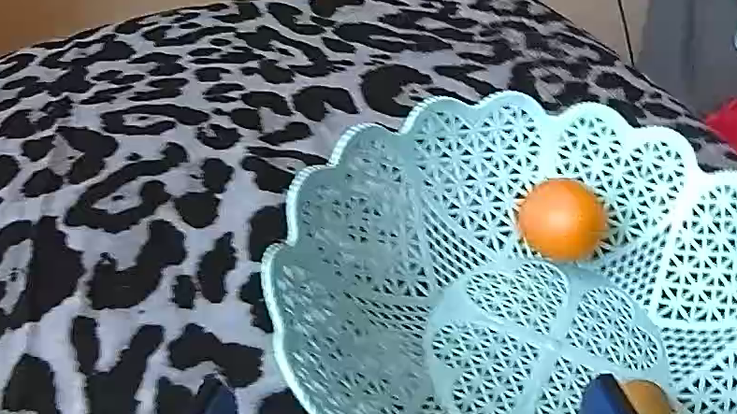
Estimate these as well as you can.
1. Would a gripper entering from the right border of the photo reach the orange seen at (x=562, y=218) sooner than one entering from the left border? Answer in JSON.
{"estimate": "yes"}
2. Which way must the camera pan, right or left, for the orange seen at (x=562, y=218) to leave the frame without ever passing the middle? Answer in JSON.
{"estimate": "left"}
